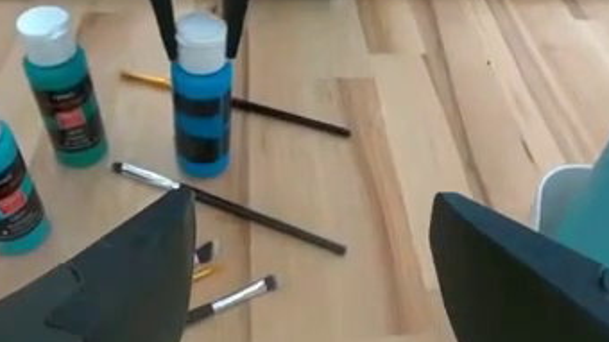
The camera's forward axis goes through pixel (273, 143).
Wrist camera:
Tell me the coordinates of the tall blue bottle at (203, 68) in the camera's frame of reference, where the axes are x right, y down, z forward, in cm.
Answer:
-3.3, -3.9, 30.3
